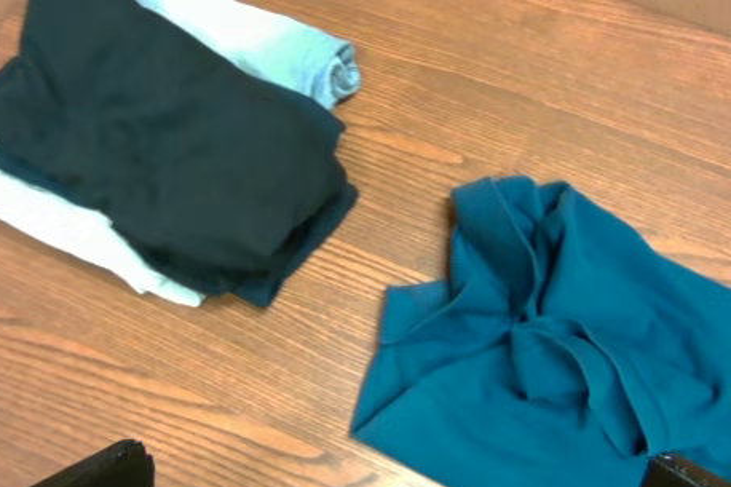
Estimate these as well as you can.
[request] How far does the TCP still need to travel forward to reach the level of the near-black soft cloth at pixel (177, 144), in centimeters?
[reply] 31.4 cm
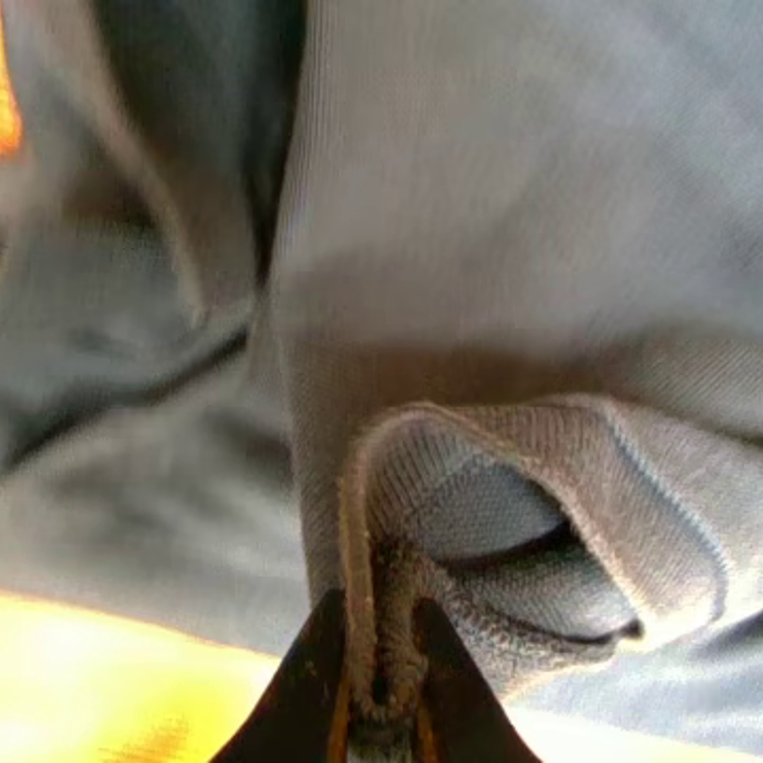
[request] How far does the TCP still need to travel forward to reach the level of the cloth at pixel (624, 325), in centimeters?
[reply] 11.8 cm
